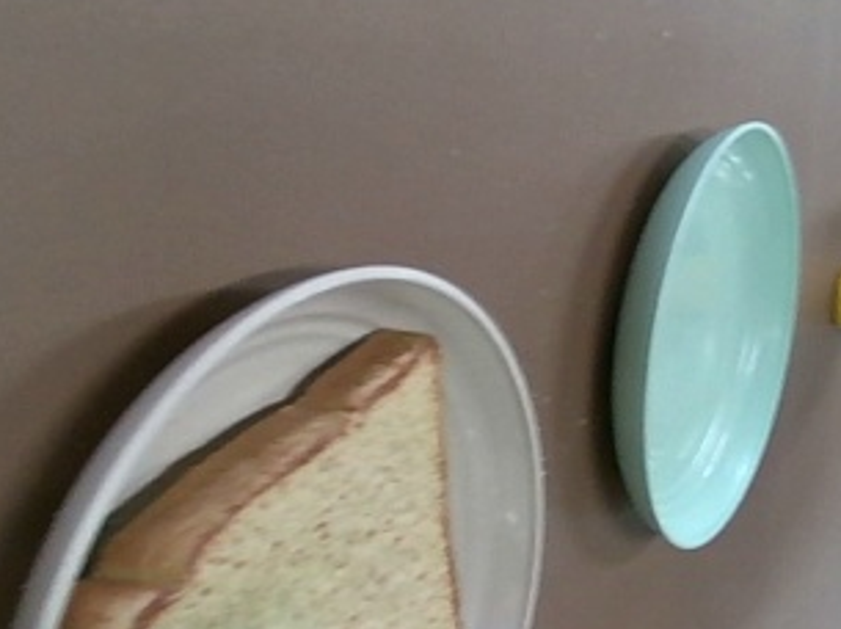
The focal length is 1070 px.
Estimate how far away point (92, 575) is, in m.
0.215
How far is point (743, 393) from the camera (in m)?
0.577
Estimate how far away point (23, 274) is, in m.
0.203
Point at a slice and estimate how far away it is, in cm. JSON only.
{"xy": [260, 624], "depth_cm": 24.6}
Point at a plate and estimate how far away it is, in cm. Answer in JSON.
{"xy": [710, 307], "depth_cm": 53.3}
